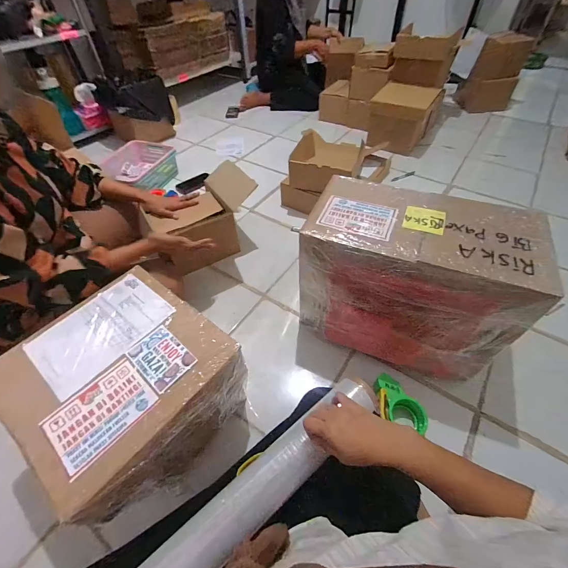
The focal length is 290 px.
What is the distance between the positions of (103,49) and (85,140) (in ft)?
1.528

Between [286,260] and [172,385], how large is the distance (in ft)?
1.941

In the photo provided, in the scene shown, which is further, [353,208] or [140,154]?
[140,154]

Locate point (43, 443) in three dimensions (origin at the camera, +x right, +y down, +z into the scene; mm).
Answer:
(-326, 218, 403)

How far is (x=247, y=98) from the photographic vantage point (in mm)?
1894

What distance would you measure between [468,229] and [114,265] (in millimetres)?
754

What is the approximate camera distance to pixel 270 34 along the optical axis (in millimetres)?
1744

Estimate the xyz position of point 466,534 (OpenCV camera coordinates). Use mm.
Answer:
(156, 214, 246)

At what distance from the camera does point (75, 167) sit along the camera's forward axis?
90.1 centimetres

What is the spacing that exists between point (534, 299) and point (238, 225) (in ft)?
2.989

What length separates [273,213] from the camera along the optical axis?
1.182 m

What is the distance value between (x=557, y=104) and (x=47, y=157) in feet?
8.521

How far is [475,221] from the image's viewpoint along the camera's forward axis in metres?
0.555

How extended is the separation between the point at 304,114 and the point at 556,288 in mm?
1800

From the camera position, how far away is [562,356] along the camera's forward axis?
2.739 ft

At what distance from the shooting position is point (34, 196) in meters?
0.679

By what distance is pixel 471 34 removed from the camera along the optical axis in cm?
161.4

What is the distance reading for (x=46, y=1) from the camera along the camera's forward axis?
1537 millimetres

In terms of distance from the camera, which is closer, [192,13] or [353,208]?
[353,208]

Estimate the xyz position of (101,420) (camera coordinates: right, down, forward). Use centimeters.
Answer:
(-26.2, 19.6, 42.4)

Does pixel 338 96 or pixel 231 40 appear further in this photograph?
pixel 231 40

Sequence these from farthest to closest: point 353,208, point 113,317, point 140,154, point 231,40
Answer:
point 231,40 → point 140,154 → point 353,208 → point 113,317

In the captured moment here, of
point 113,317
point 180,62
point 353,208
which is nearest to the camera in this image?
point 113,317
